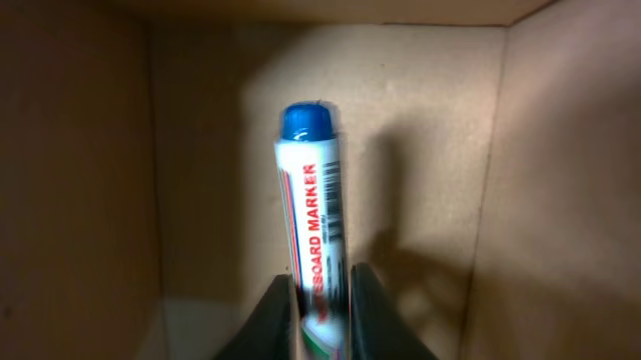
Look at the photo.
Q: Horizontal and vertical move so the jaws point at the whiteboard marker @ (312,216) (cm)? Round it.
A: 0 cm to the left and 3 cm up should do it.
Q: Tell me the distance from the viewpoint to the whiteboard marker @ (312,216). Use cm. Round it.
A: Around 8 cm.
